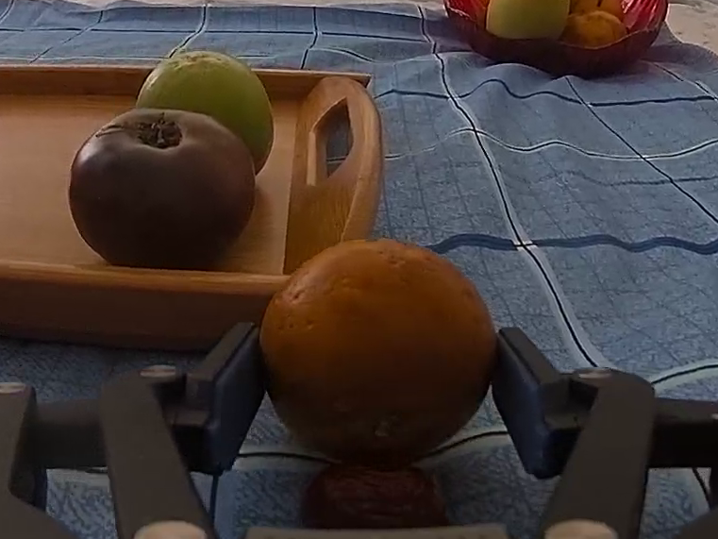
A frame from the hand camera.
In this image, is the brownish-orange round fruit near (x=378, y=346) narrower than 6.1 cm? yep
